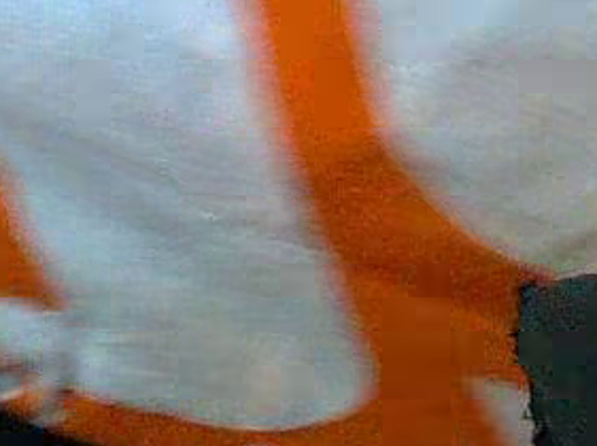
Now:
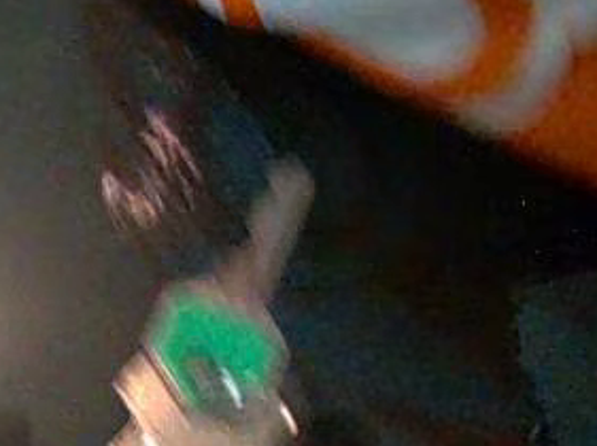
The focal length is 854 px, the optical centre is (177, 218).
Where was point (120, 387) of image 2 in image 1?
out of view
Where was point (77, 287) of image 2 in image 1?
out of view
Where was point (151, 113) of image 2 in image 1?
out of view
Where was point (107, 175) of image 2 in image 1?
out of view
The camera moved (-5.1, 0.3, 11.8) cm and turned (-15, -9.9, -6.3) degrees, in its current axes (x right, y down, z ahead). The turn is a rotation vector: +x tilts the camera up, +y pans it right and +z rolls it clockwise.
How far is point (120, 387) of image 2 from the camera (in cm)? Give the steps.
In image 1: out of view, so can't triangulate
Depth ~ 14.8 cm
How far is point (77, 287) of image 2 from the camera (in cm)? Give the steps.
In image 1: out of view, so can't triangulate
Depth ~ 15.5 cm
